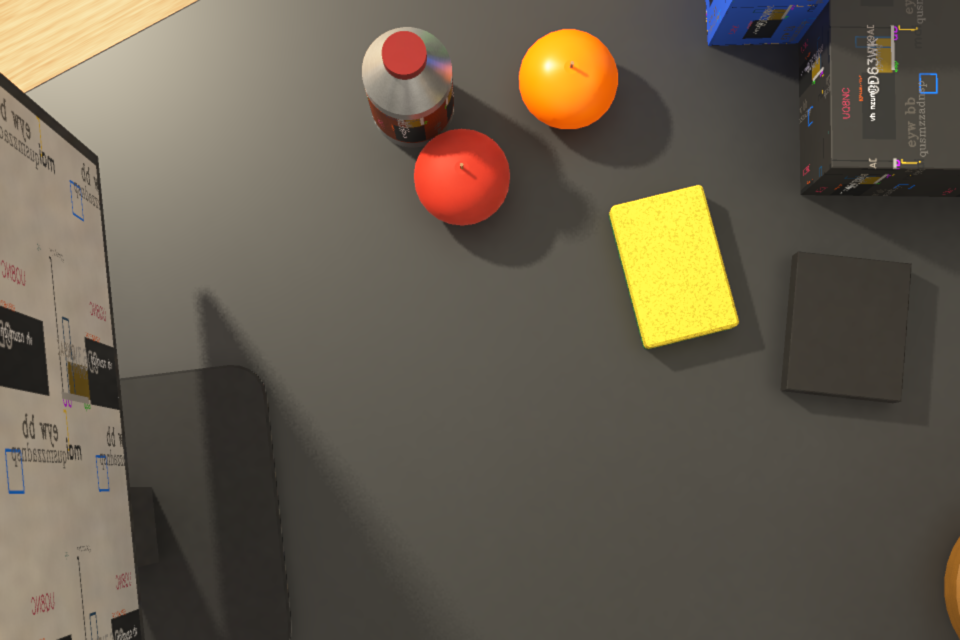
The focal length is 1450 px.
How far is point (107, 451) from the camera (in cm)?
91.1
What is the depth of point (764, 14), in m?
1.04
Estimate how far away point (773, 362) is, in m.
1.09
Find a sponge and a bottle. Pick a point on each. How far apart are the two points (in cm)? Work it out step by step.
Sponge: pixel (673, 267), depth ≈ 107.3 cm
Bottle: pixel (409, 86), depth ≈ 98.9 cm
Difference across the image ≈ 22.5 cm
Depth difference = 107.3 − 98.9 = 8.4 cm
Distance = √(difference across the image² + depth difference²) = √(22.5² + 8.4²) = 24.0 cm
